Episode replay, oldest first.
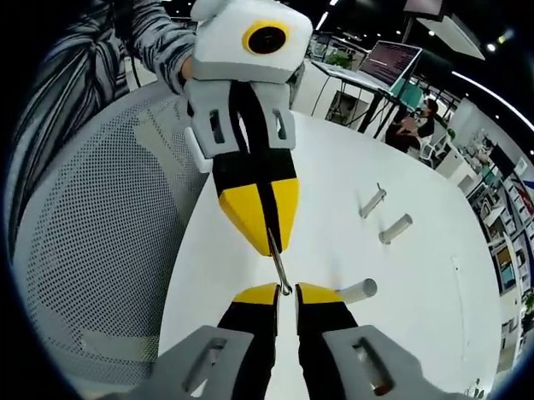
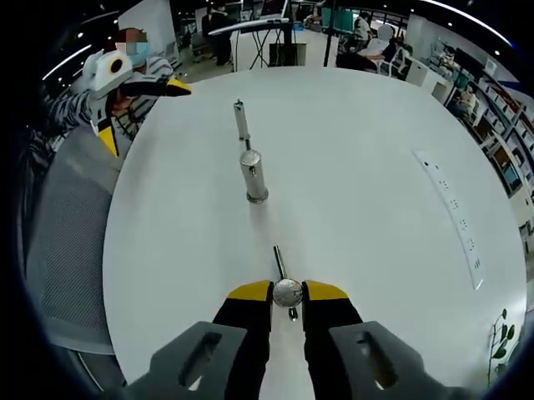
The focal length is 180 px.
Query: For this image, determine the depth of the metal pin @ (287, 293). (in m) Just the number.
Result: 0.102
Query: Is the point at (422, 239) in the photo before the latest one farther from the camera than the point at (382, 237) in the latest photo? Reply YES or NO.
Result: YES
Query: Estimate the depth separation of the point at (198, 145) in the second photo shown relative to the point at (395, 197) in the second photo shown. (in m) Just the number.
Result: 0.052
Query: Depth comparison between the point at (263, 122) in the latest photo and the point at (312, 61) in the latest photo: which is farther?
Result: point at (312, 61) in the latest photo
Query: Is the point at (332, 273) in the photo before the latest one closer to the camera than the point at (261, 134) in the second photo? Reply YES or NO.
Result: YES
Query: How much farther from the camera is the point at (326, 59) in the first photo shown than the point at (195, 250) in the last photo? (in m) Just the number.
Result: 2.386
